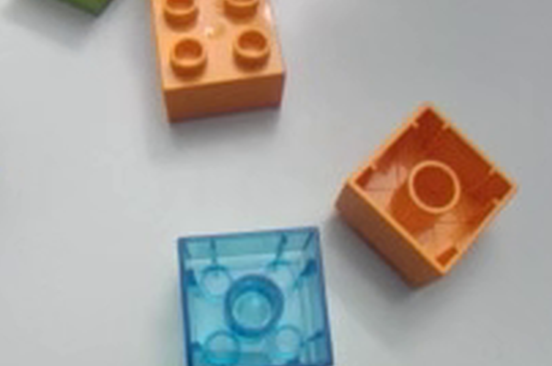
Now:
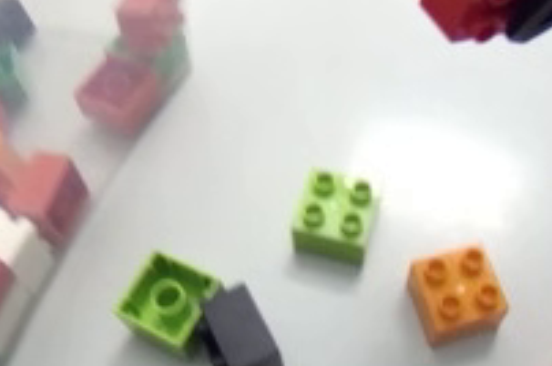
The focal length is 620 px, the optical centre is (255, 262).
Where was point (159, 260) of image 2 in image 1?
out of view
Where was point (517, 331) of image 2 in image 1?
[312, 117]
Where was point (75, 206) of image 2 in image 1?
out of view
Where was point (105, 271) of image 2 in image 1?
out of view
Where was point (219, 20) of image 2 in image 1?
out of view
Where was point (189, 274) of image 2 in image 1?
out of view
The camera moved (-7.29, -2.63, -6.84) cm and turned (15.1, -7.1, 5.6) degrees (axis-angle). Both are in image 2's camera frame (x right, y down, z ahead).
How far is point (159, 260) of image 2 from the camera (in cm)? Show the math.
In image 1: out of view, so can't triangulate
Depth ≈ 24.9 cm
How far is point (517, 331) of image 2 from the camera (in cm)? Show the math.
In image 1: (312, 117)
Lens distortion: too large to triangulate
Depth ≈ 23.9 cm
